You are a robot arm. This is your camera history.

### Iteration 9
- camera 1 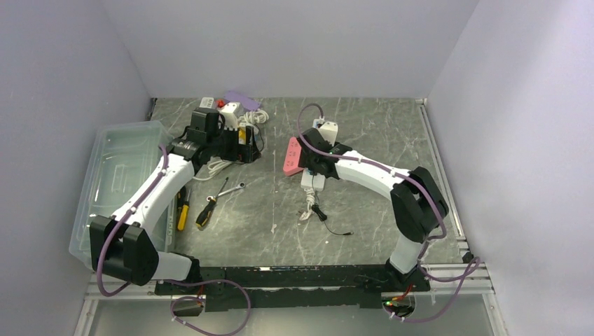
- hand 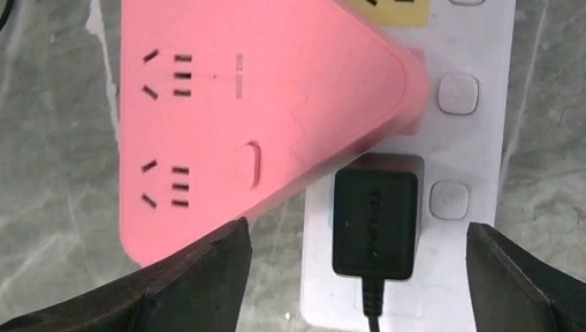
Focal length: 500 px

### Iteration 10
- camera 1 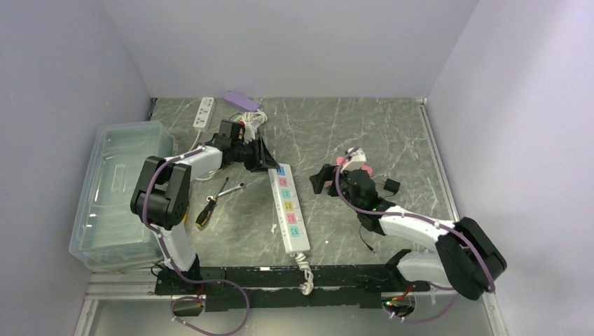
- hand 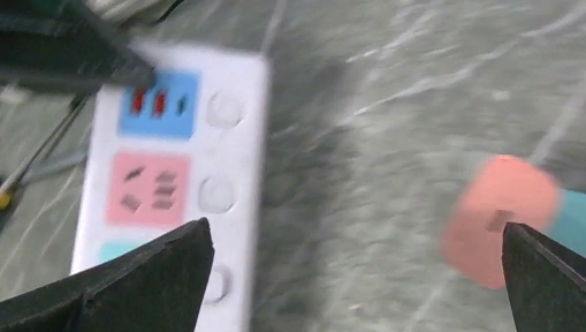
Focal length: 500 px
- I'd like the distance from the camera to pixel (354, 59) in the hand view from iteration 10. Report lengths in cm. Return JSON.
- {"result_cm": 29.7}
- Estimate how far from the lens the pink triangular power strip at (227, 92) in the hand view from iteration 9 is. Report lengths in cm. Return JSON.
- {"result_cm": 18.8}

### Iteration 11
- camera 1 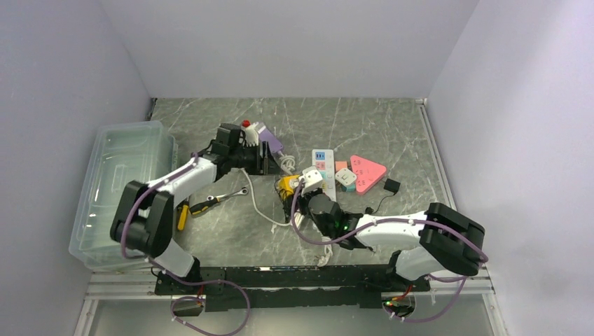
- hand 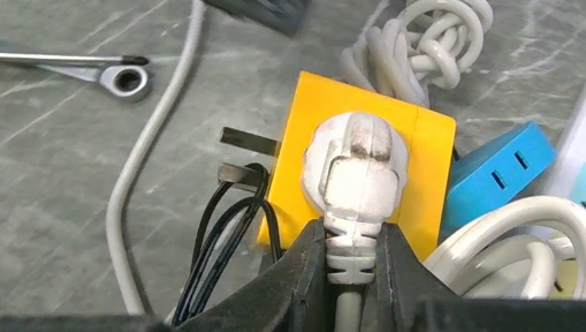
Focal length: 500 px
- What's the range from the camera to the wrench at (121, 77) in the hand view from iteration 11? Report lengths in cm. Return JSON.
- {"result_cm": 31.4}
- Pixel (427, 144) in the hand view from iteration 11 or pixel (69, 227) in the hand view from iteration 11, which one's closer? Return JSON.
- {"result": "pixel (427, 144) in the hand view from iteration 11"}
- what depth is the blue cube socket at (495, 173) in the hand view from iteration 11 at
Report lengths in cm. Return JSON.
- {"result_cm": 16.8}
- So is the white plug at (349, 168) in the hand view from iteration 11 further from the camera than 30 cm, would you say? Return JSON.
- {"result": false}
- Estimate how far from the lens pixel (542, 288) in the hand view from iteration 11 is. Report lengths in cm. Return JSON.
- {"result_cm": 12.4}
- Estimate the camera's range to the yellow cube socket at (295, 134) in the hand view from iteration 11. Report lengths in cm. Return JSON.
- {"result_cm": 16.3}
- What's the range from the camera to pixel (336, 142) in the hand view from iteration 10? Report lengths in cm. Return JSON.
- {"result_cm": 28.5}
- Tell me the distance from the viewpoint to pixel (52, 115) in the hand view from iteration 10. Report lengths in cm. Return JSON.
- {"result_cm": 44.8}
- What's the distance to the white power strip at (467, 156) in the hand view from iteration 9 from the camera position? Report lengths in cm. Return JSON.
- {"result_cm": 18.7}
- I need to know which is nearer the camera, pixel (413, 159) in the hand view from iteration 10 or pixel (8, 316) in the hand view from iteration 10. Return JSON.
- {"result": "pixel (8, 316) in the hand view from iteration 10"}
